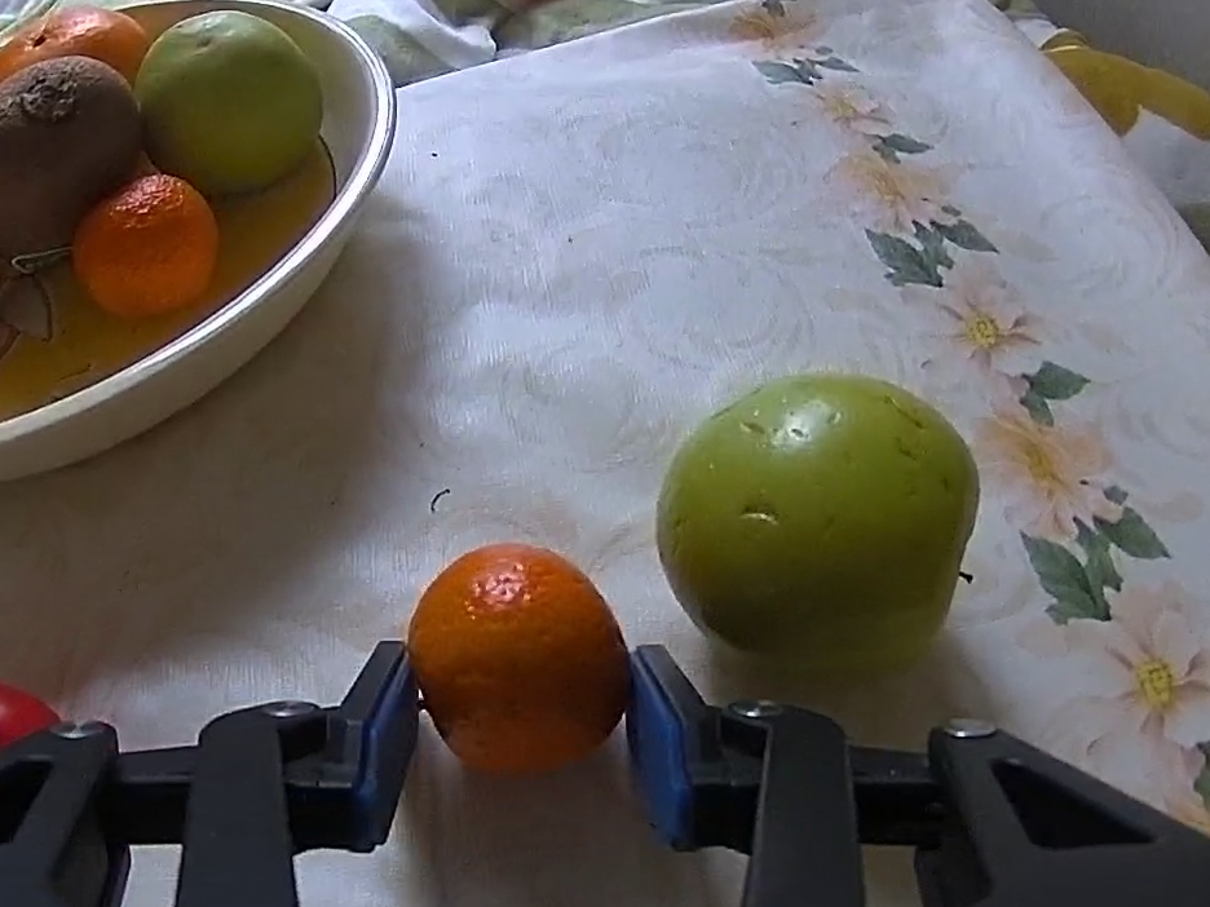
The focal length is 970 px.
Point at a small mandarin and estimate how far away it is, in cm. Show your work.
Position in the image: (519, 660)
Endpoints: (420, 689), (620, 626)
Span in pixels = √((620 − 420)² + (689 − 626)²) = 210 px
Physical span ≈ 2.8 cm
Distance = focal length × physical span ÷ span in pixels = 970 × 2.8 ÷ 210 = 12.9 cm
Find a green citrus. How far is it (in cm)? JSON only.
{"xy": [230, 93], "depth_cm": 22.0}
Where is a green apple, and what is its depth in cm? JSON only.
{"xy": [813, 521], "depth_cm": 13.5}
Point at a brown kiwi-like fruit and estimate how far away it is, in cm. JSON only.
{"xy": [45, 151], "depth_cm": 19.4}
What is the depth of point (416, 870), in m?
0.14
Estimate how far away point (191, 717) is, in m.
0.16
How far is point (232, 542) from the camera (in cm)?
18.7
